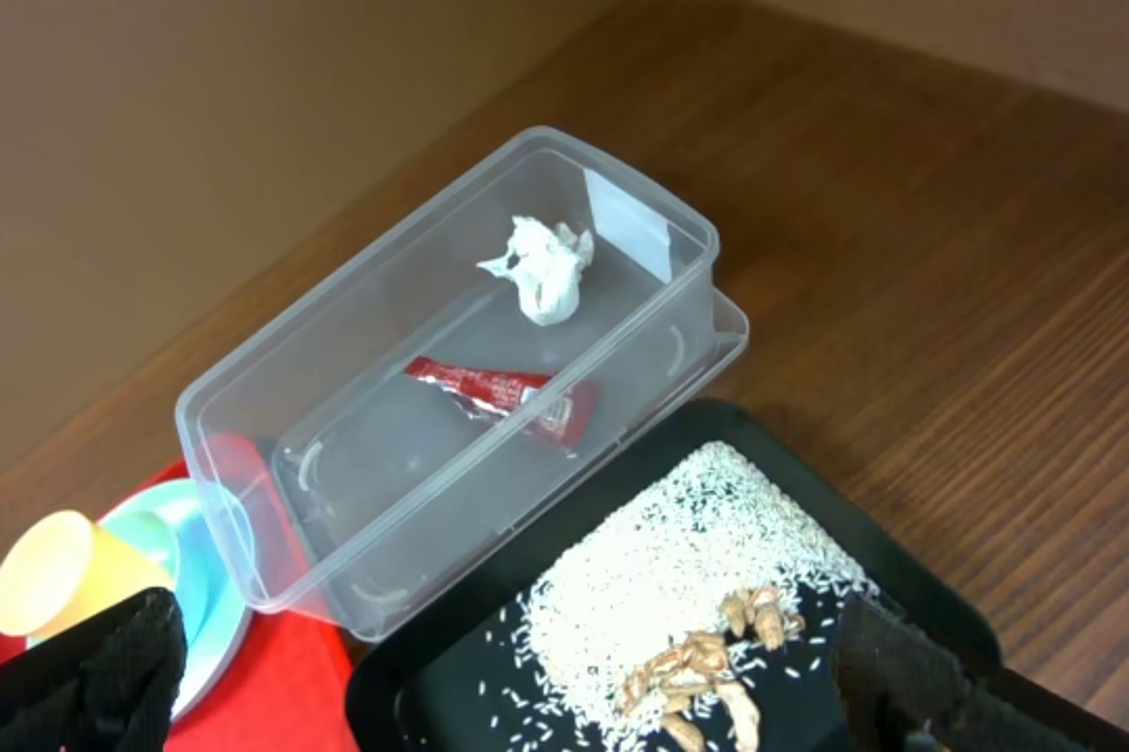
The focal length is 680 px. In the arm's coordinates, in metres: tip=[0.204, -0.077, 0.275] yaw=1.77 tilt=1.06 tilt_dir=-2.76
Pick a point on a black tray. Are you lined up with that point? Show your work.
Black tray: pixel (419, 709)
Where the gripper would land if lowered straight down: below the image
Gap right in the image ≈ -0.150 m
Gap up in the image ≈ 0.035 m
Image right, in the arm's axes = (cos(yaw), sin(yaw)) = (cos(1.77), sin(1.77)) = (-0.198, 0.980)
Image up, in the arm's axes = (-sin(yaw), cos(yaw)) = (-0.980, -0.198)
Move = gap right · image right + gap up · image up = -0.150 · (-0.198, 0.980) + 0.035 · (-0.980, -0.198) = (-0.005, -0.154) m
Target = tip + move = (0.204, -0.077) + (-0.005, -0.154) = (0.199, -0.231) m
Length of the move = √((-0.005)² + (-0.154)²) = 0.154 m
Lined up (within 0.02 m)? 0.154 ≥ 0.02, so no
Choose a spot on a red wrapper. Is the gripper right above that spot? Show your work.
Red wrapper: pixel (488, 393)
Where the gripper would land if lowered straight down: below the image
Gap right in the image ≈ -0.105 m
Gap up in the image ≈ 0.223 m
Image right, in the arm's axes = (cos(yaw), sin(yaw)) = (cos(1.77), sin(1.77)) = (-0.198, 0.980)
Image up, in the arm's axes = (-sin(yaw), cos(yaw)) = (-0.980, -0.198)
Move = gap right · image right + gap up · image up = -0.105 · (-0.198, 0.980) + 0.223 · (-0.980, -0.198) = (-0.198, -0.147) m
Target = tip + move = (0.204, -0.077) + (-0.198, -0.147) = (0.006, -0.224) m
Length of the move = √((-0.198)² + (-0.147)²) = 0.247 m
Lined up (within 0.02 m)? 0.247 ≥ 0.02, so no
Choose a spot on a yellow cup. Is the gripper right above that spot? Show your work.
Yellow cup: pixel (70, 571)
Where the gripper would land if lowered straight down: below the image
Gap right in the image ≈ -0.343 m
Gap up in the image ≈ 0.105 m
Image right, in the arm's axes = (cos(yaw), sin(yaw)) = (cos(1.77), sin(1.77)) = (-0.198, 0.980)
Image up, in the arm's axes = (-sin(yaw), cos(yaw)) = (-0.980, -0.198)
Move = gap right · image right + gap up · image up = -0.343 · (-0.198, 0.980) + 0.105 · (-0.980, -0.198) = (-0.035, -0.357) m
Target = tip + move = (0.204, -0.077) + (-0.035, -0.357) = (0.169, -0.434) m
Length of the move = √((-0.035)² + (-0.357)²) = 0.359 m
Lined up (within 0.02 m)? 0.359 ≥ 0.02, so no
